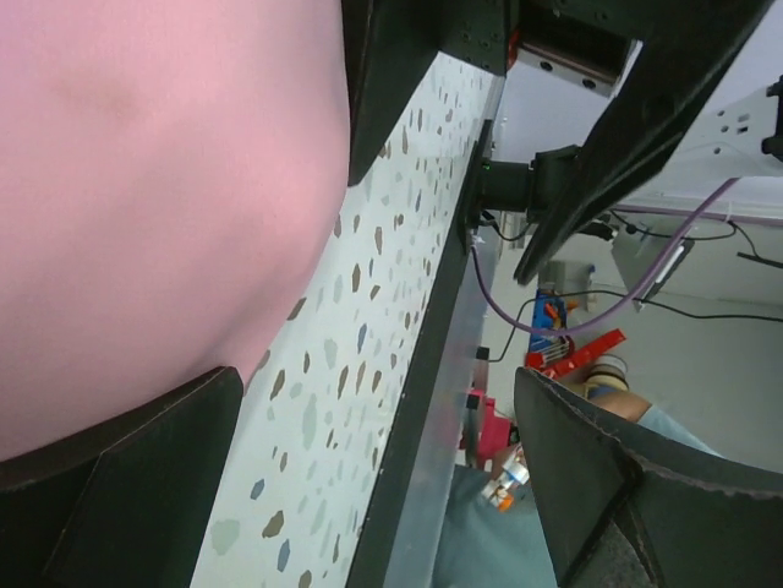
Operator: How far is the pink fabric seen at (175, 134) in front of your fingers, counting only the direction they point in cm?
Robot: 2.5 centimetres
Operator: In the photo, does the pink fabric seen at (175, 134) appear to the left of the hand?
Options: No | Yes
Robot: Yes
